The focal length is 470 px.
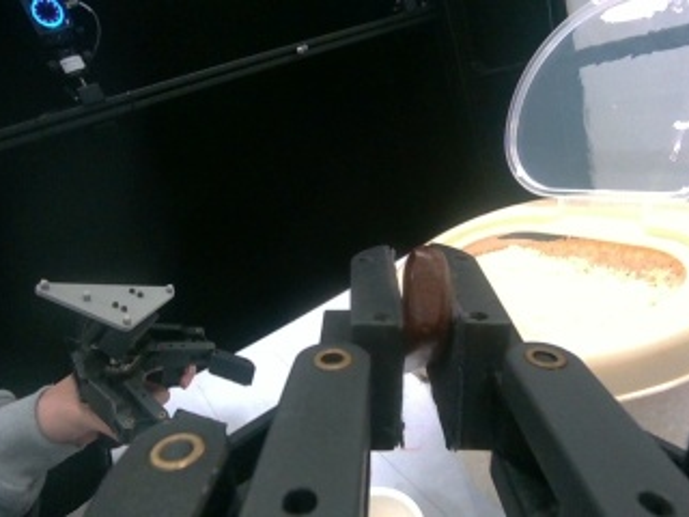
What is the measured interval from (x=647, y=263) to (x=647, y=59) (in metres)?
0.12

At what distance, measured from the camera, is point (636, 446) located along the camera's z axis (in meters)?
0.05

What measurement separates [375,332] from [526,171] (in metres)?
0.30

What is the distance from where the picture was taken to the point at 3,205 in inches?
37.38

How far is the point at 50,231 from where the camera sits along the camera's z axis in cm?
100.0

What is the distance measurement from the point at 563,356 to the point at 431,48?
145.4cm

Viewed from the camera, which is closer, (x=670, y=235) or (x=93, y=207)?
(x=670, y=235)

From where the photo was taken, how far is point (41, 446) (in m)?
0.40

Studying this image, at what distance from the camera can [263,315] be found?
127.6 centimetres

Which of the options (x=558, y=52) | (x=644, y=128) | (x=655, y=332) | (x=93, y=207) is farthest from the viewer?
(x=93, y=207)

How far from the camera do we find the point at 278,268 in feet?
4.17

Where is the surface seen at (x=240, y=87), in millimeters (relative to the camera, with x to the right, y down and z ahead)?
(-246, -406, 1120)

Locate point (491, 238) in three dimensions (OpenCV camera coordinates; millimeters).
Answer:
(107, -15, 334)

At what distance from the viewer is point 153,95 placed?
1.03 meters

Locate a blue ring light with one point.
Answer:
[48, 11]

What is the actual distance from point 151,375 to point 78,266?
75.3 cm

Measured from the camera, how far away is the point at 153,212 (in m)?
1.09

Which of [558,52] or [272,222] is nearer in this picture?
[558,52]
